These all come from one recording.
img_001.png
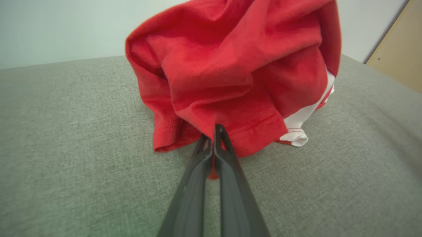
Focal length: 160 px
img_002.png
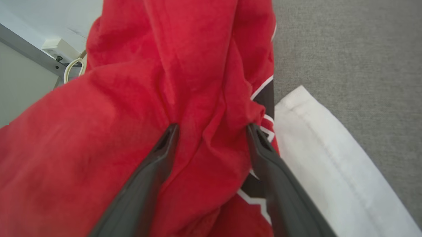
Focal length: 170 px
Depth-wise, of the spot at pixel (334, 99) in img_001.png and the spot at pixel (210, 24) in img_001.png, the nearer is the spot at pixel (210, 24) in img_001.png.
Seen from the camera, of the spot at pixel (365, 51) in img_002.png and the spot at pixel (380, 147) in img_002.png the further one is the spot at pixel (365, 51) in img_002.png.
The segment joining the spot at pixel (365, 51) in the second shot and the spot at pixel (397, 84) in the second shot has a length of 33 mm.
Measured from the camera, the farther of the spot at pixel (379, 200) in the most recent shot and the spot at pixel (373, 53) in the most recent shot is the spot at pixel (373, 53) in the most recent shot.
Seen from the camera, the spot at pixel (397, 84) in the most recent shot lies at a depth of 105 mm.
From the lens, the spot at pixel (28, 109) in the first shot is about 148 mm away.
